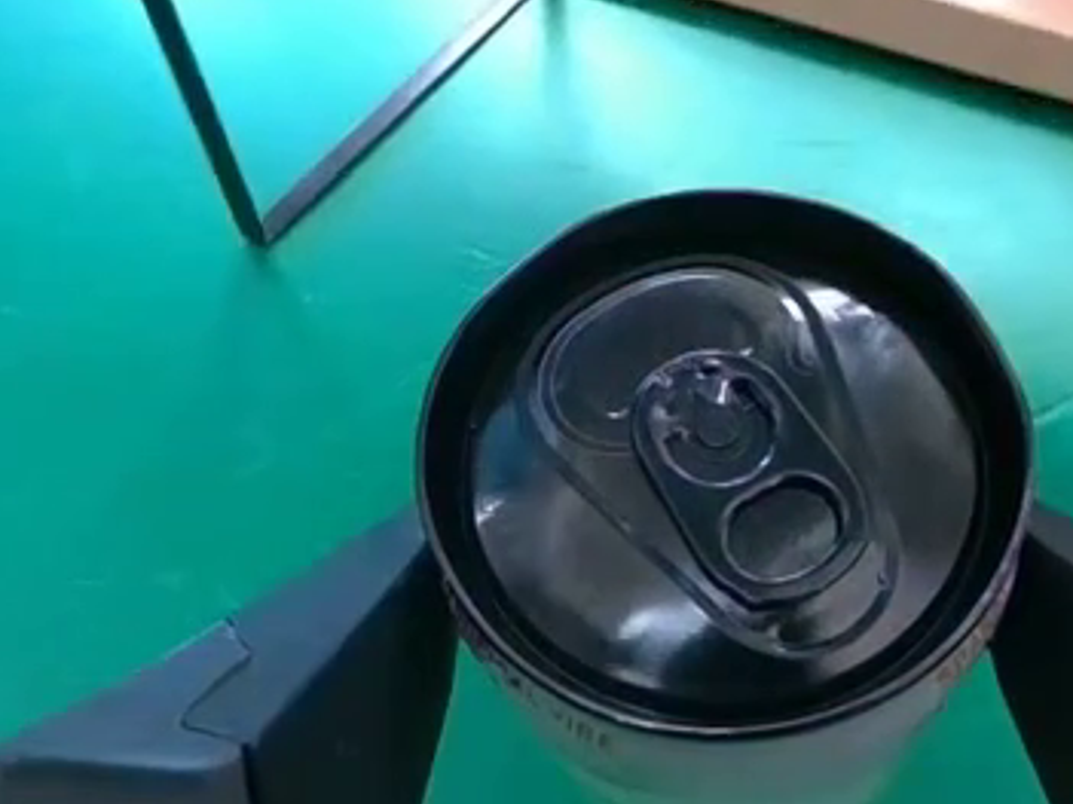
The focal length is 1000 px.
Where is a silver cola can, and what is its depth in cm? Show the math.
Location: (726, 441)
Edges: (539, 253), (922, 722)
Apparent size = sqrt((922 - 539)^2 + (722 - 253)^2) = 606 px
Real size: about 5.6 cm
Distance from the camera = focal length * real size / apparent size = 1000 * 5.6 / 606 = 9.2 cm
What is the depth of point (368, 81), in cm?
39.2
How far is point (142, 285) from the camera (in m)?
0.327
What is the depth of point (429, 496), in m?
0.090
